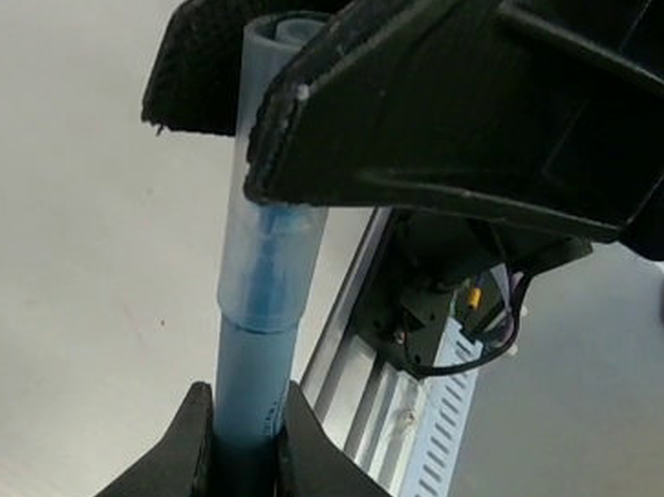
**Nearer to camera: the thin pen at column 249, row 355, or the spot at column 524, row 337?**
The thin pen at column 249, row 355.

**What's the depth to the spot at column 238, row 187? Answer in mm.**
90 mm.

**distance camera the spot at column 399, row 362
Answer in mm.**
482 mm.

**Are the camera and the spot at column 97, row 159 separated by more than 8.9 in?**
Yes.

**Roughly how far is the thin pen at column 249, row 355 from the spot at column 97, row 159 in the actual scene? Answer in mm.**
316 mm.

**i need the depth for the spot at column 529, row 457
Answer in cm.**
55 cm.

